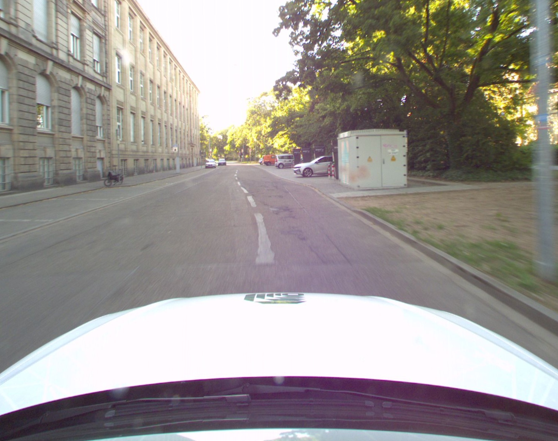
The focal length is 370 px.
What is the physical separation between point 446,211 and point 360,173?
6.73m

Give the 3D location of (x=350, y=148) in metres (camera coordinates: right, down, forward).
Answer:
(3.07, -3.08, 15.49)

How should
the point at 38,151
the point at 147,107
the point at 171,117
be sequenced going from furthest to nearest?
the point at 171,117, the point at 147,107, the point at 38,151

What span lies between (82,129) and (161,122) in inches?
813

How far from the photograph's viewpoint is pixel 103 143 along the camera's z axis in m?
25.7

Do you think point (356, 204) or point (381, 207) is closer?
point (381, 207)

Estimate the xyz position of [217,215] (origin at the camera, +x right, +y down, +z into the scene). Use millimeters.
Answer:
(-1612, -171, 9637)

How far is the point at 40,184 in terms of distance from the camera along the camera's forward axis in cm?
1733

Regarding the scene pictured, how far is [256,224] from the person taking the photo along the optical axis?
8304 millimetres

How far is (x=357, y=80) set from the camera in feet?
66.7

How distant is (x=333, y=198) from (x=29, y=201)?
11005 millimetres

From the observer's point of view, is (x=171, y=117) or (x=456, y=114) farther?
(x=171, y=117)

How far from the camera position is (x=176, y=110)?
5103 cm

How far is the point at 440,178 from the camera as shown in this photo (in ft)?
58.1

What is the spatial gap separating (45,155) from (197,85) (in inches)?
2138

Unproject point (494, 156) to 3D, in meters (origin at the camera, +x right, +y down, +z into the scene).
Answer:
(9.57, -2.85, 16.25)

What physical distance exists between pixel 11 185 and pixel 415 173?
65.1 ft

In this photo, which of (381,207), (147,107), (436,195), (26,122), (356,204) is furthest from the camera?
(147,107)

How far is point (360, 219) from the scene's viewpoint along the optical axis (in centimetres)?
869

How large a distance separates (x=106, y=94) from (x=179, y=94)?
97.2ft

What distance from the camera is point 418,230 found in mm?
7001

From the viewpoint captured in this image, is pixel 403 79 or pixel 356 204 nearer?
pixel 356 204

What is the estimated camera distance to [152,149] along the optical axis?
38.4 meters
